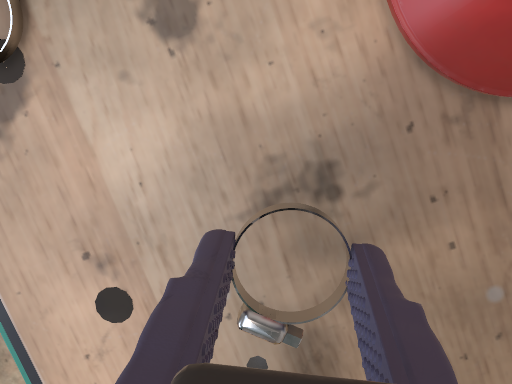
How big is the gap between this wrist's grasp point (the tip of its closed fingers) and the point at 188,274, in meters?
0.047

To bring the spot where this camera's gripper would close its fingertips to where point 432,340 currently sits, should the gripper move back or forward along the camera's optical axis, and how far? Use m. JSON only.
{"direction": "back", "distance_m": 0.057}

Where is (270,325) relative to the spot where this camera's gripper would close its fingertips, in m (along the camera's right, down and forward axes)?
(-0.007, 0.023, -0.003)

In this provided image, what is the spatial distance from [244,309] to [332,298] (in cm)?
3.2

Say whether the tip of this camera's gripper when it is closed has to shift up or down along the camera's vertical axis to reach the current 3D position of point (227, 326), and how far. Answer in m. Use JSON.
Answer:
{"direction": "down", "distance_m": 0.040}

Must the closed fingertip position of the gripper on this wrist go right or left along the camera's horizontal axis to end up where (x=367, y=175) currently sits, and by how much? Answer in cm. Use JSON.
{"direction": "right", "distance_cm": 3.6}

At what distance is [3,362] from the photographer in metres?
1.261

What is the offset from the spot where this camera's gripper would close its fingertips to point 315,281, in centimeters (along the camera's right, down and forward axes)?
(1.5, 1.8, 4.8)

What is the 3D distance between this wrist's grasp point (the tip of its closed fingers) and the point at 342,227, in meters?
0.050

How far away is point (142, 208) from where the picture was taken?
0.698ft

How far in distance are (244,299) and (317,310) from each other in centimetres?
2.7

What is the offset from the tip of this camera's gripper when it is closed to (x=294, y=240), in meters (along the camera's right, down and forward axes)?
(0.005, -0.002, 0.044)

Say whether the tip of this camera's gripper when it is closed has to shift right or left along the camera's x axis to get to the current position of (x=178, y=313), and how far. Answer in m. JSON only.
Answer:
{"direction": "left", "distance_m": 0.031}

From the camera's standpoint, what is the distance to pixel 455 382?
0.317ft

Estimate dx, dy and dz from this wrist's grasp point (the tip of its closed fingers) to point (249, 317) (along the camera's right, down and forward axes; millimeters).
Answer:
(-15, 20, -3)

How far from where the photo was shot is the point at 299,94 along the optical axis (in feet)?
0.646

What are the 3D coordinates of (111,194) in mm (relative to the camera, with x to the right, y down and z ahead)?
(-66, 1, 212)

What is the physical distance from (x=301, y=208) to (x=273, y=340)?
0.158ft

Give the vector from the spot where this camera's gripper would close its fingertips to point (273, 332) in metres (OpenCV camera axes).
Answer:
(-0.006, 0.026, -0.003)

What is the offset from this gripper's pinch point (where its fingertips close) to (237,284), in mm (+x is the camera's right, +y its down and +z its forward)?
(-19, 9, -1)
